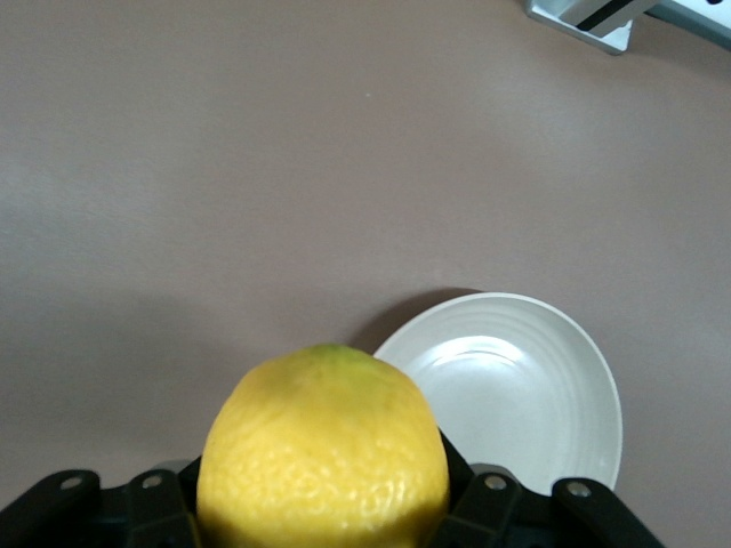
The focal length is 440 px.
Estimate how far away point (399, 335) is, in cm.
24.8
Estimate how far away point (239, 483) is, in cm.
9.4
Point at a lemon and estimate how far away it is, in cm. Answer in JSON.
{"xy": [323, 451], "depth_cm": 9.3}
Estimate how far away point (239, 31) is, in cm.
24.7
